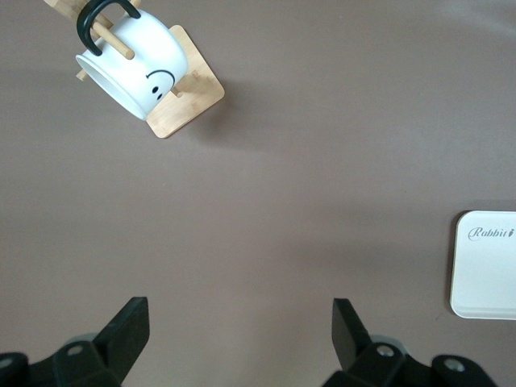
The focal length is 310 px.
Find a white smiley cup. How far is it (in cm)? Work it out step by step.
Location: (137, 82)
Endpoints: (97, 83), (154, 18)
Size in the image = √((154 - 97)² + (83 - 18)²) = 86 px
Real size ≈ 9.8 cm
Depth = focal length · real size / size in the image = 310 · 9.8 / 86 = 35.3 cm
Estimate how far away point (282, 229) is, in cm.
63.3
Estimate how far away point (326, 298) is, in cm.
64.5
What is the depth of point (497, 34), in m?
0.58
